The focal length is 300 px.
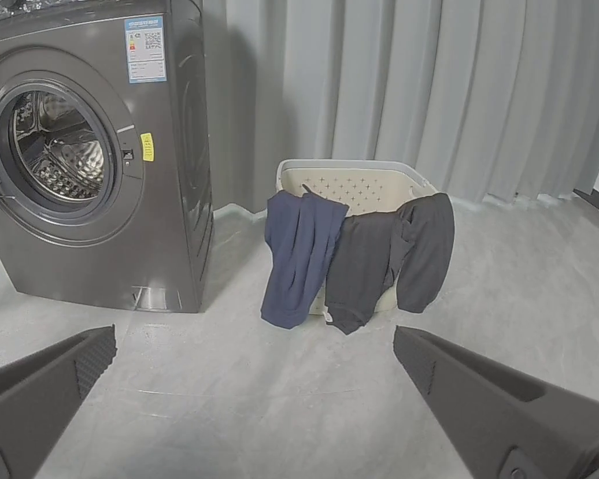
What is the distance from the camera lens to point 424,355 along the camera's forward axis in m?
0.100

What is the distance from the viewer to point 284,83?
998mm

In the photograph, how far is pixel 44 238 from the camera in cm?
57.5

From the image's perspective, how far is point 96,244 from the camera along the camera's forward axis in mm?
598

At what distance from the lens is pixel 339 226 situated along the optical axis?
0.597 meters

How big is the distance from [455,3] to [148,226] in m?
1.282

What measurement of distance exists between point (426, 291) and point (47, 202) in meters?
0.904

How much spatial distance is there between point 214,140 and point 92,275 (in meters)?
0.619

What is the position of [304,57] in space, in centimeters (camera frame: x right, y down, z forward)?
(3.6, -61.7, 91.3)

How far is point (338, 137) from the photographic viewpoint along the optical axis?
3.704 ft

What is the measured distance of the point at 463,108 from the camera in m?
1.070

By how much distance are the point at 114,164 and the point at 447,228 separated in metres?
0.711

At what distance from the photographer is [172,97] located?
0.443 meters

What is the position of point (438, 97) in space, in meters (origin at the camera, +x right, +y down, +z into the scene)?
(0.579, -0.542, 1.086)

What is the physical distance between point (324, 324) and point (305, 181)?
39.4cm

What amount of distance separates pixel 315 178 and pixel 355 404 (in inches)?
22.72

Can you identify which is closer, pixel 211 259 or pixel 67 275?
pixel 67 275

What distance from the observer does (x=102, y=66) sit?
1.250 feet

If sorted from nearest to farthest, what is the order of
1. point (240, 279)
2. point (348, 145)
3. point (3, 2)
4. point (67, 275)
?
point (3, 2)
point (67, 275)
point (240, 279)
point (348, 145)

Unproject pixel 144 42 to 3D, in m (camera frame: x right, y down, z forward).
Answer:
(-0.244, -0.314, 0.373)

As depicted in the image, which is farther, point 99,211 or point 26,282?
point 26,282

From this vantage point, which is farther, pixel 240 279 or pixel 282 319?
pixel 240 279

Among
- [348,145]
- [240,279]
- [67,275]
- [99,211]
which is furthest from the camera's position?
[348,145]
